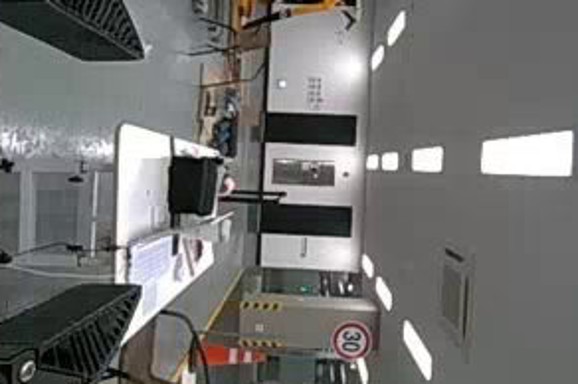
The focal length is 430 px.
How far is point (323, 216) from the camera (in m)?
9.325
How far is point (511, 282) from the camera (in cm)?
310.5
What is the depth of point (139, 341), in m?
2.001
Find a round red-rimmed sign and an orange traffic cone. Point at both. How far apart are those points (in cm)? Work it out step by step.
Round red-rimmed sign: at (351, 341), depth: about 506.1 cm
Orange traffic cone: at (230, 355), depth: about 470.7 cm
Difference across the image: about 137.5 cm
Depth difference = 506.1 - 470.7 = 35.4 cm
Straight-line distance = sqrt(difference across the image^2 + depth difference^2) = sqrt(137.5^2 + 35.4^2) = 142.0 cm
